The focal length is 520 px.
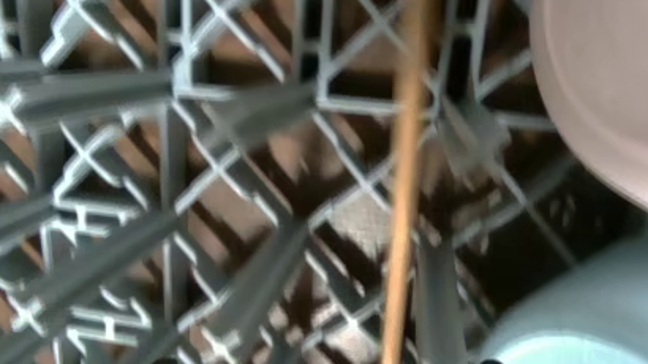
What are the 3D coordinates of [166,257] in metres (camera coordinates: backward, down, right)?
(-0.209, 0.031, -0.064)

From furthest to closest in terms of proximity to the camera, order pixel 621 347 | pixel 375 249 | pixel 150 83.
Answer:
pixel 375 249 > pixel 150 83 > pixel 621 347

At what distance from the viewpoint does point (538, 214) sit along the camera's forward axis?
0.181 meters

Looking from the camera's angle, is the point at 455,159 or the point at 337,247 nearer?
the point at 455,159

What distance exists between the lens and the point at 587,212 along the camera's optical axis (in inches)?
7.11

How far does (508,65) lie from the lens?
168mm

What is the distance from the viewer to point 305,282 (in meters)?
0.206

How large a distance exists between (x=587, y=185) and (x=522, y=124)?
0.033 meters

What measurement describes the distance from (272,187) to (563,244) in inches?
4.28

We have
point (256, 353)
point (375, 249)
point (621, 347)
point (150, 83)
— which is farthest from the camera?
point (256, 353)

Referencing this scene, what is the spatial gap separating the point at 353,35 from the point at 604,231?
0.112 m

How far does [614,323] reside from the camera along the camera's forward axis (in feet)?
0.371

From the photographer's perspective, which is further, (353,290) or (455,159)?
(353,290)

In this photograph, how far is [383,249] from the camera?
0.197m

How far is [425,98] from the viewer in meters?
0.174

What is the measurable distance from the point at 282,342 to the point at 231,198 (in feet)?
0.213

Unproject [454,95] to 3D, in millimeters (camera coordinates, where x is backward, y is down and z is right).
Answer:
(-173, -29, 44)

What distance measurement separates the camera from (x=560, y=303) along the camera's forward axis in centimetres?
12.9

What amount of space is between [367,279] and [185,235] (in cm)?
7.5

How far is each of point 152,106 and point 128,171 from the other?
0.032 metres

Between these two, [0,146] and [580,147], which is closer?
[580,147]

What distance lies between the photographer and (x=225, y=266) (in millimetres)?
210

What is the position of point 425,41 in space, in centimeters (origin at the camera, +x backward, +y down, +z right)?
(-16.7, -4.5, 3.3)
